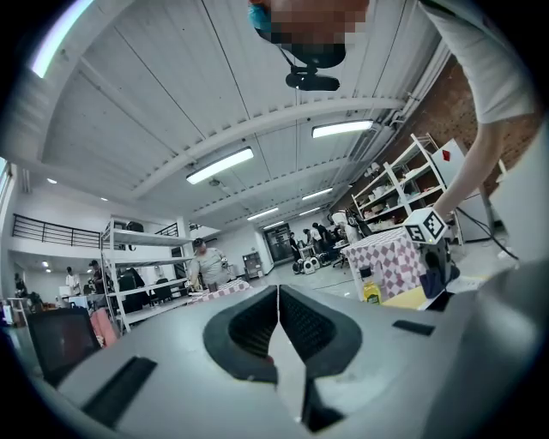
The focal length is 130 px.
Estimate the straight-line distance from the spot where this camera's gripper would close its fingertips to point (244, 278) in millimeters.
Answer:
5935

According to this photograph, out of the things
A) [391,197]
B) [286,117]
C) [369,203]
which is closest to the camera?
[286,117]

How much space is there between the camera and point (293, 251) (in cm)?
536.4

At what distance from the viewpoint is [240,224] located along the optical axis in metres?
5.319

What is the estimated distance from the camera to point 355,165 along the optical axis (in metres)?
3.837

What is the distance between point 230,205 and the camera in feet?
13.515

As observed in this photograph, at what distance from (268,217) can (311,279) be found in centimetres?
309.7

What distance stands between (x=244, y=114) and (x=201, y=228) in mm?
5210

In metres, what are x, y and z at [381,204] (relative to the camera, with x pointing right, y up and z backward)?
(2.962, 0.472, -3.076)

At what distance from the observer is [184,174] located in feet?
7.081

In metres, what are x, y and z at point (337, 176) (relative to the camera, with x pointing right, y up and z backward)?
(2.166, 1.609, -4.241)

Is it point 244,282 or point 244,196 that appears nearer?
point 244,282

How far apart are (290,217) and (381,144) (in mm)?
4194

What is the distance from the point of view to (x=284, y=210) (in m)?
5.384

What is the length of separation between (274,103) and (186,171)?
6.424ft

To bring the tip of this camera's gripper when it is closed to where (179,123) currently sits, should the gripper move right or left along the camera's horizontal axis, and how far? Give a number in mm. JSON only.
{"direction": "left", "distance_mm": 1296}

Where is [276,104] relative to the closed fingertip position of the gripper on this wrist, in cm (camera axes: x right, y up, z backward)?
(-1.2, 172.3, -135.9)

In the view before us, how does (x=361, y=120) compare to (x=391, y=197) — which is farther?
(x=391, y=197)

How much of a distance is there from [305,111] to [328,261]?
439.6 cm

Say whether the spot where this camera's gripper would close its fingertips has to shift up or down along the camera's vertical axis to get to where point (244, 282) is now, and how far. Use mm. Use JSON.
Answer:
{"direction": "down", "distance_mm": 821}

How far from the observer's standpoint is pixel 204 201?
11.167ft

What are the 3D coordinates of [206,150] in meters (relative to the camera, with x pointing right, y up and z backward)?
(-1.054, 1.057, -1.650)

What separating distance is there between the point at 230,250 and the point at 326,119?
5671 millimetres

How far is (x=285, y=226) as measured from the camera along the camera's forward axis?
20.392 feet

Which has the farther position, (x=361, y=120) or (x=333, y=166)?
(x=333, y=166)

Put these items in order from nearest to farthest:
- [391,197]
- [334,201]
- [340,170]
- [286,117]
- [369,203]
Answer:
[286,117], [391,197], [369,203], [340,170], [334,201]

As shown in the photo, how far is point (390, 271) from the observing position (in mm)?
900
